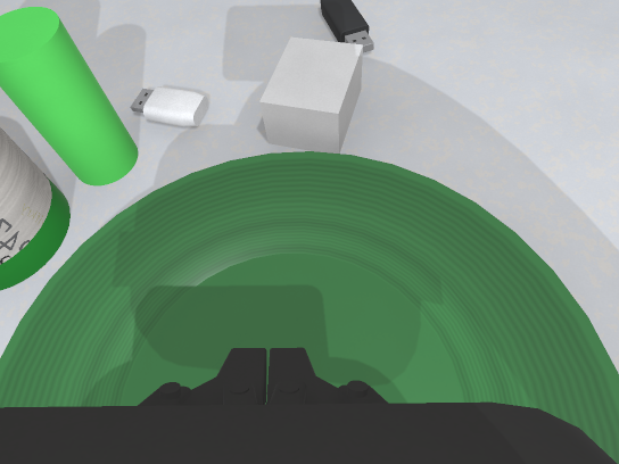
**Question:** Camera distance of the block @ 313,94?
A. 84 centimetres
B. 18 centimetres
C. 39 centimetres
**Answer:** B

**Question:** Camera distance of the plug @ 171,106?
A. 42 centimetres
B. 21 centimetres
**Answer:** B

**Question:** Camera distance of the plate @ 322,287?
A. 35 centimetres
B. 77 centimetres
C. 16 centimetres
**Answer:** C

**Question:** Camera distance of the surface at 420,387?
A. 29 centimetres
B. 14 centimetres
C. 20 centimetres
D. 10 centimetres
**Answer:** B

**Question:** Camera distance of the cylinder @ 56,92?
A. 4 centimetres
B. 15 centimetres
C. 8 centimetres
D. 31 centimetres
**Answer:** B

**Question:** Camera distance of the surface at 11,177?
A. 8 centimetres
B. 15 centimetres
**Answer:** B

